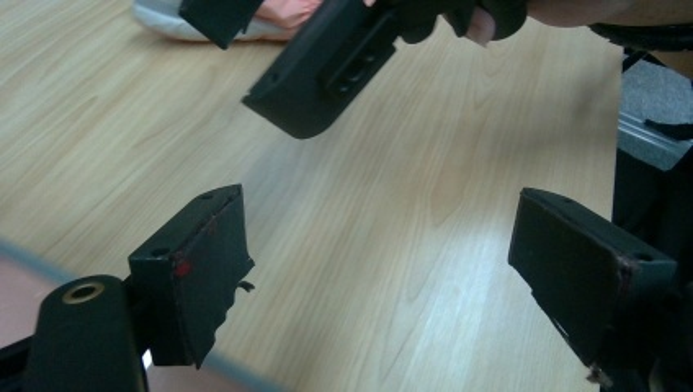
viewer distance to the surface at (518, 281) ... 24 cm
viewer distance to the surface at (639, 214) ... 33 cm
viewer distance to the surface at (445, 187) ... 27 cm
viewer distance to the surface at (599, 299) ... 7 cm
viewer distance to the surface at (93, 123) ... 27 cm
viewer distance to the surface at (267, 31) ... 31 cm
